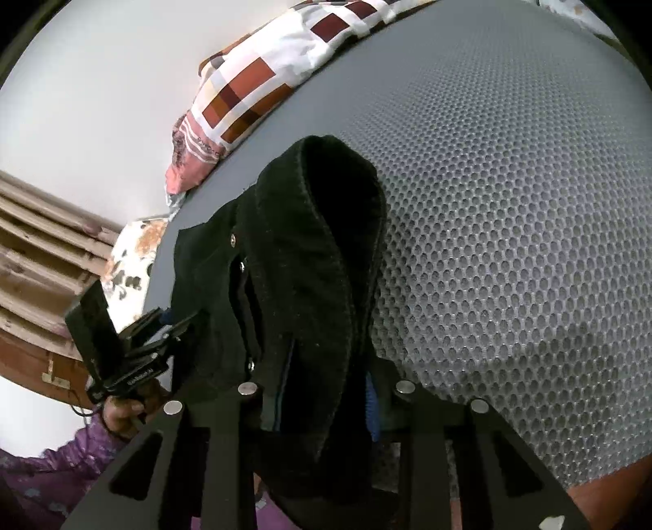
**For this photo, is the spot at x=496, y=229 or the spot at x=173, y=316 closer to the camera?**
the spot at x=496, y=229

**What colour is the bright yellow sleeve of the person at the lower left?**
Purple

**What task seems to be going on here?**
Handling or folding a garment

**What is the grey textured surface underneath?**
The grey textured surface is under the black garment.

